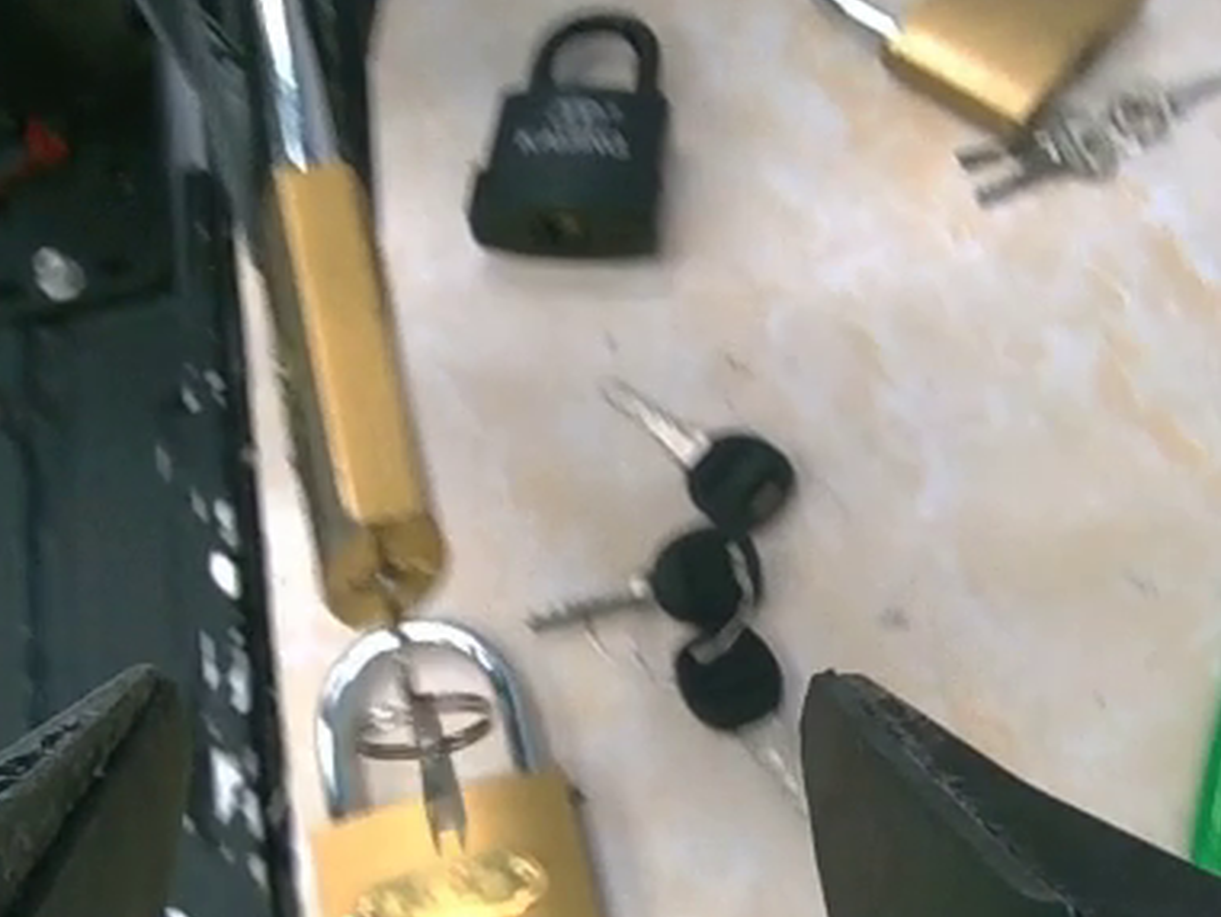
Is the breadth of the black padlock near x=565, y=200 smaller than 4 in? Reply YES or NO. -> YES
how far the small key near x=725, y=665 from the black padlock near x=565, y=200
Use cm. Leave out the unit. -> 14.1
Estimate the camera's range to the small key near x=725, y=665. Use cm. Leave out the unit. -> 35.7
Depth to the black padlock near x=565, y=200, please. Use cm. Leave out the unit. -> 39.8
